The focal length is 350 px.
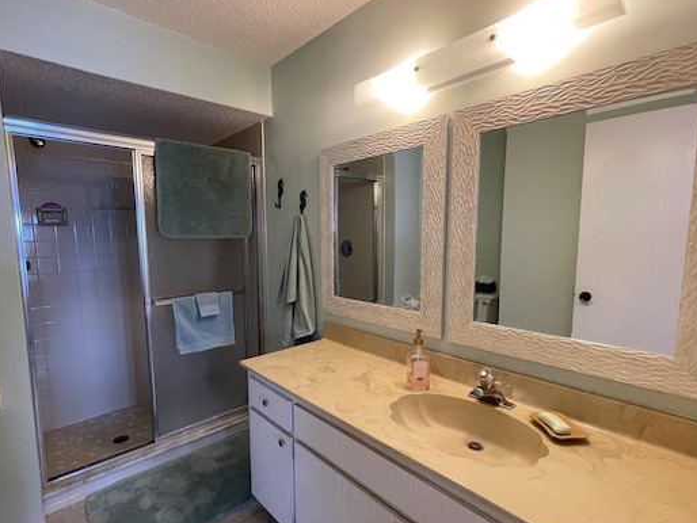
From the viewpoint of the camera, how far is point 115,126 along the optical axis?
2.36 meters

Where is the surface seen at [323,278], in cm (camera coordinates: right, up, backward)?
(-15, -10, -191)

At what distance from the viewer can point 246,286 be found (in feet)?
7.90

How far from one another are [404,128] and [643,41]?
0.73 m

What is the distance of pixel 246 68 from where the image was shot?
6.81 feet

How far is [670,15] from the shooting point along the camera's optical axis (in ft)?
3.19

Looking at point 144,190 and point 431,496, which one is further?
point 144,190

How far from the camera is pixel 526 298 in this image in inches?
48.4

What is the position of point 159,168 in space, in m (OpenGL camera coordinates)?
(-1.05, 0.51, -1.87)

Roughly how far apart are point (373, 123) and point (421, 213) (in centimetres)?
50

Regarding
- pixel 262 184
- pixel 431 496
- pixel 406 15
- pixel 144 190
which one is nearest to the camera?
pixel 431 496

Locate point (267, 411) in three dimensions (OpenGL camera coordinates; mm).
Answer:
(-339, -623, -1401)

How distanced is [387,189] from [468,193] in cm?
40

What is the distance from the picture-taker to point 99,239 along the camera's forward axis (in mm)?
2423

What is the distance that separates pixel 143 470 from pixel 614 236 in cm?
249

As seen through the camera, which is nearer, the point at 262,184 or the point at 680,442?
the point at 680,442

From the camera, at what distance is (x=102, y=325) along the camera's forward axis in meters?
2.46

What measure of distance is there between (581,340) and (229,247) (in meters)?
1.98

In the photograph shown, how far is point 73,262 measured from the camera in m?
2.33

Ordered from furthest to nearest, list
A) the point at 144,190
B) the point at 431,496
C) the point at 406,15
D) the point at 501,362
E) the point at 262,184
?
the point at 262,184 → the point at 144,190 → the point at 406,15 → the point at 501,362 → the point at 431,496

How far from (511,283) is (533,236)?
174 millimetres

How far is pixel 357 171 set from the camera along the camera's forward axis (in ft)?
5.70

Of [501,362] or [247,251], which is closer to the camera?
[501,362]
